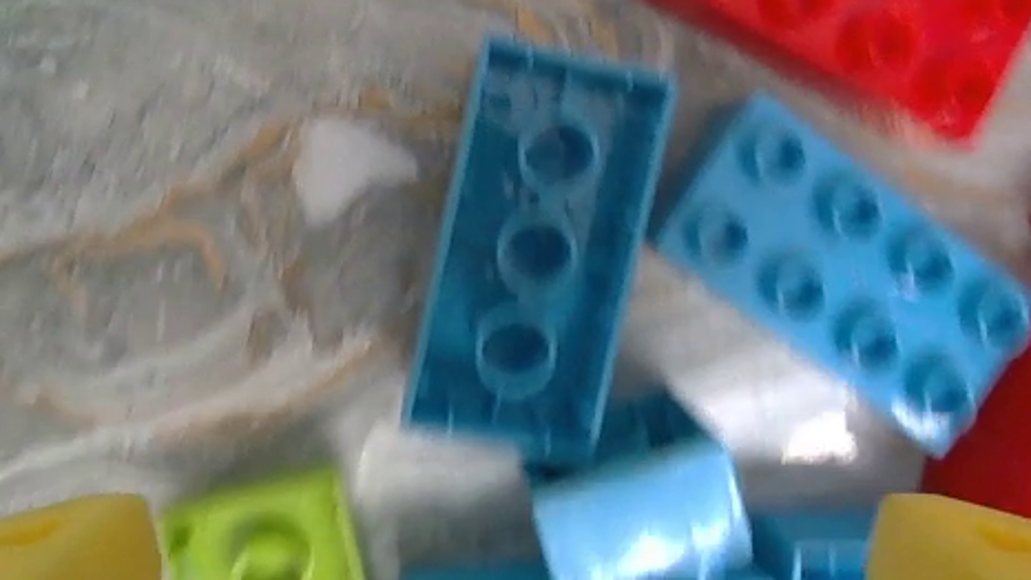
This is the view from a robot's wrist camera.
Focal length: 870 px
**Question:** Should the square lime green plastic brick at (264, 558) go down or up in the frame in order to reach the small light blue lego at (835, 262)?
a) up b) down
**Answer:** a

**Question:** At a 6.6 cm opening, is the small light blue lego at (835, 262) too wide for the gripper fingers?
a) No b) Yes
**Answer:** a

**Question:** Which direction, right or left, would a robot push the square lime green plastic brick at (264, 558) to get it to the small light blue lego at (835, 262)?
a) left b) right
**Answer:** b

